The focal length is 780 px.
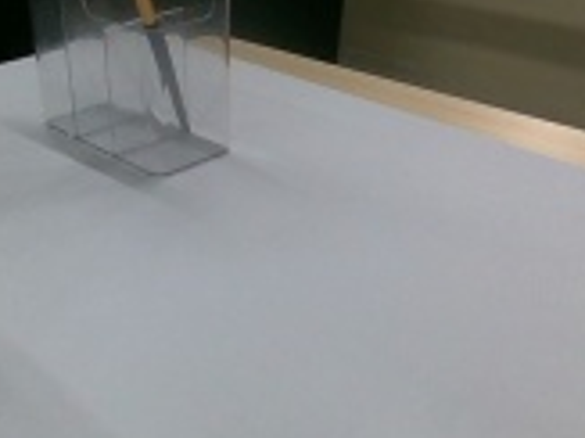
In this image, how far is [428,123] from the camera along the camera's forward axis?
516 millimetres

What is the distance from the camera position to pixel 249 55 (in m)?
0.68

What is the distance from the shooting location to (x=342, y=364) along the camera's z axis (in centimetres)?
29.8

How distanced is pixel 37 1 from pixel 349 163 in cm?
21.1

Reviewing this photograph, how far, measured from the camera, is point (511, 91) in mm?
1735

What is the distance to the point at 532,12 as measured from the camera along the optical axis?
5.396ft

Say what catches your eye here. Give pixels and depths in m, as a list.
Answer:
- box (130, 70): 0.416 m

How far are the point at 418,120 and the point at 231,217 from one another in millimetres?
173

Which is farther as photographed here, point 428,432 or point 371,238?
point 371,238

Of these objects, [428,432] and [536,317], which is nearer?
[428,432]

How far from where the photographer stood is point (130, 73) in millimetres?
417

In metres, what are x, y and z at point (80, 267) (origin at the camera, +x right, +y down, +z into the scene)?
(-0.099, 0.023, 0.354)

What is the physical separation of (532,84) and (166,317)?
1511 millimetres

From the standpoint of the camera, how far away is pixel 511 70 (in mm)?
1721

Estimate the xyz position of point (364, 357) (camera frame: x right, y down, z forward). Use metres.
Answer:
(0.026, 0.053, 0.303)

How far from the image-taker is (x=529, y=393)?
0.29m

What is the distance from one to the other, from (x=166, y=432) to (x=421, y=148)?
0.891 ft

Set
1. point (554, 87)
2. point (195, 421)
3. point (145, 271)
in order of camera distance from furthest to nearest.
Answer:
1. point (554, 87)
2. point (145, 271)
3. point (195, 421)
